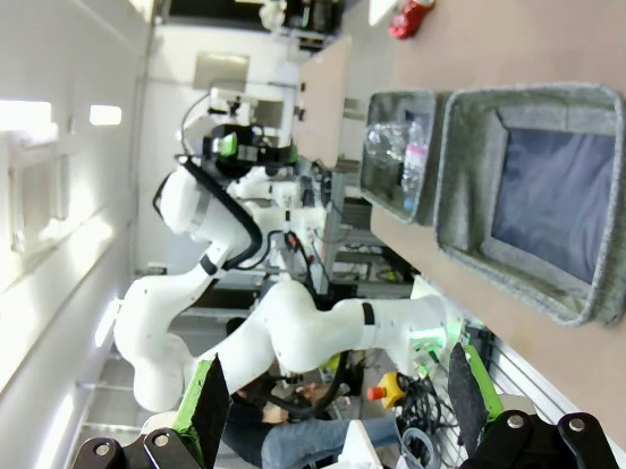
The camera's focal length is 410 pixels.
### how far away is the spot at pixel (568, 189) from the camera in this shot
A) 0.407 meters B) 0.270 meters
A

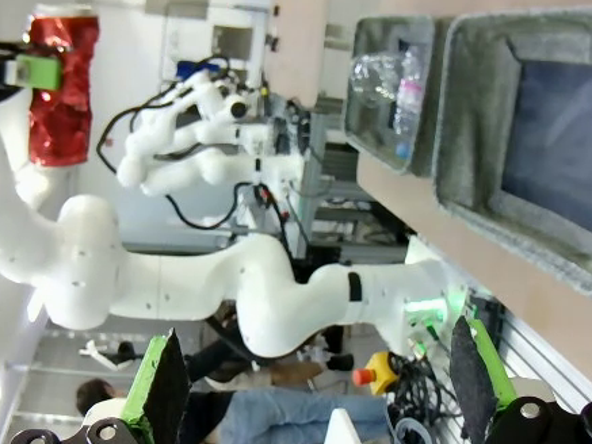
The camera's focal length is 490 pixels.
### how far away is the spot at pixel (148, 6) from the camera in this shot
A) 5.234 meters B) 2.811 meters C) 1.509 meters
A

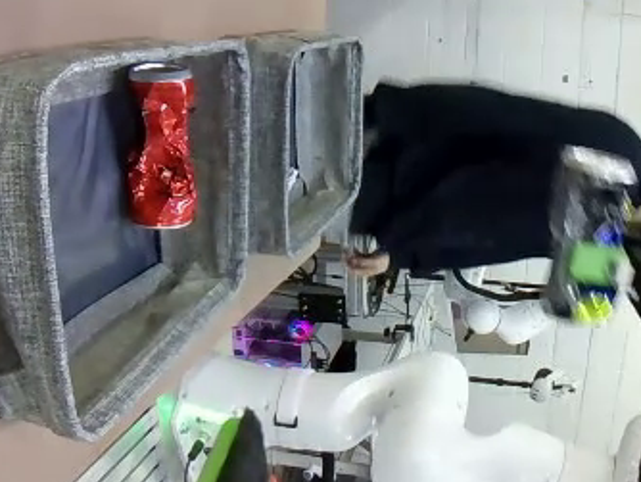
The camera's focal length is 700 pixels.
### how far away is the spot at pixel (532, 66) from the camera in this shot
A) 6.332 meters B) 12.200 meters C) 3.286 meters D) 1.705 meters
C

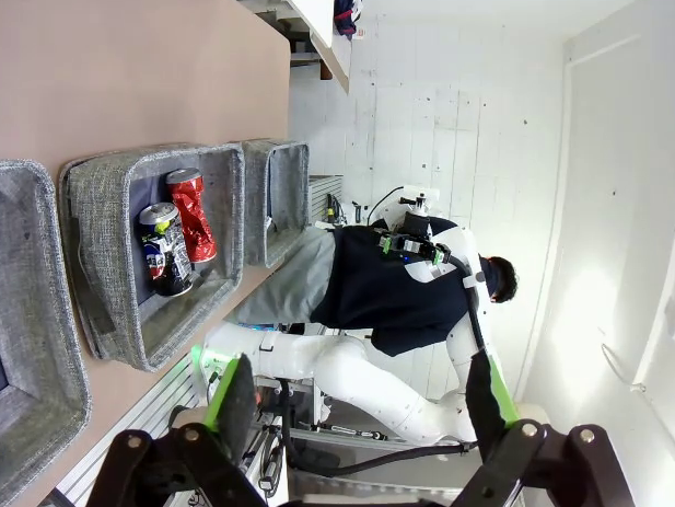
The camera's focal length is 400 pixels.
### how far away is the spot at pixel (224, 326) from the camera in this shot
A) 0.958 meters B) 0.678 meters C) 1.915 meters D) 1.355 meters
A

